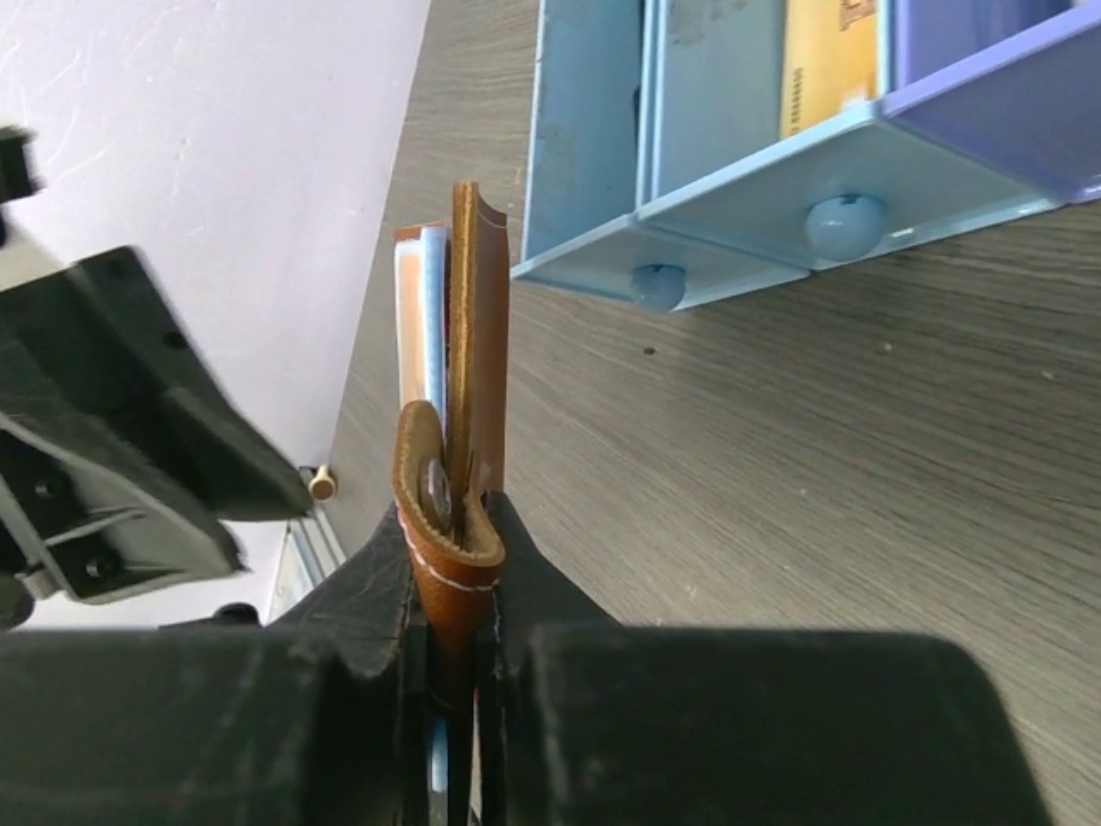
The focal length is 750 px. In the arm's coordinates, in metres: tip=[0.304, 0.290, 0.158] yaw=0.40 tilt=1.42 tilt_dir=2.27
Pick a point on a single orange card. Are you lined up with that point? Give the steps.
Single orange card: pixel (832, 59)
Spot straight below the gripper: (906, 558)
Offset right in the picture: about 0.028 m (as if seen from straight overhead; perspective puts the point's pixel left of the landing spot)
Offset up in the picture: about 0.143 m
Picture right, in the arm's axes = (cos(yaw), sin(yaw)) = (cos(0.40), sin(0.40)) = (0.921, 0.389)
Picture up, in the arm's axes = (-sin(yaw), cos(yaw)) = (-0.389, 0.921)
Move = offset right * picture right + offset up * picture up = 0.028 * (0.921, 0.389) + 0.143 * (-0.389, 0.921) = (-0.030, 0.143) m
New position = tip + move = (0.304, 0.290) + (-0.030, 0.143) = (0.274, 0.433) m
Length of the move = sqrt((-0.030)^2 + 0.143^2) = 0.146 m
Lined up (within 0.02 m)? 0.146 >= 0.02, so no
